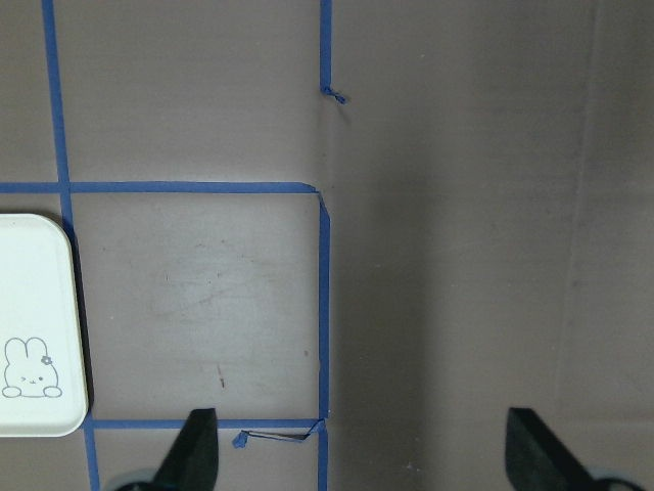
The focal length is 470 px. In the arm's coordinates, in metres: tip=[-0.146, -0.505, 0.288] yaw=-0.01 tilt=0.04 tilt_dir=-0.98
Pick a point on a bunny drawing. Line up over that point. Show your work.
Bunny drawing: at (31, 373)
Where the gripper would land: (337, 262)
Error right in the image ≈ -0.308 m
Error up in the image ≈ -0.104 m
Image right, in the arm's axes = (cos(yaw), sin(yaw)) = (cos(-0.01), sin(-0.01)) = (1.000, -0.010)
Image up, in the arm's axes = (-sin(yaw), cos(yaw)) = (0.010, 1.000)
Move = error right · image right + error up · image up = -0.308 · (1.000, -0.010) + (-0.104) · (0.010, 1.000) = (-0.309, -0.101) m
Target = tip + move = (-0.146, -0.505) + (-0.309, -0.101) = (-0.455, -0.606) m
Length of the move = √((-0.309)² + (-0.101)²) = 0.325 m
Lined up already (within 0.02 m)? 0.325 ≥ 0.02, so no
